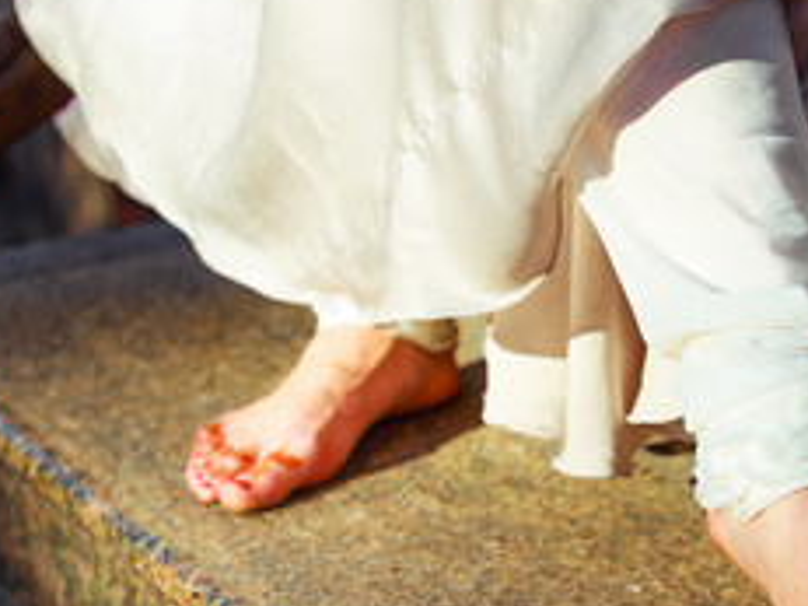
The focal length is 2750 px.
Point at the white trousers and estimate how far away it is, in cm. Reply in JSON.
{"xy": [704, 271], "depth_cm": 163.4}
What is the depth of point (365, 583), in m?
1.783
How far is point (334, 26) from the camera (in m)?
1.687
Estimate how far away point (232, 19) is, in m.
1.795
